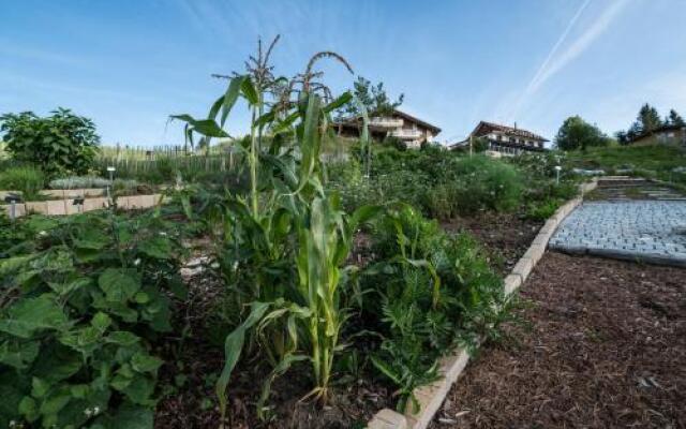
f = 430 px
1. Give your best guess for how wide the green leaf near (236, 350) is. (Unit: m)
approx. 0.07 meters
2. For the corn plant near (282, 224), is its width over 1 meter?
no
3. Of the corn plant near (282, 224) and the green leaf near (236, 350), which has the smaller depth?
the green leaf
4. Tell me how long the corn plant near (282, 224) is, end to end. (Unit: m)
approx. 1.89 meters
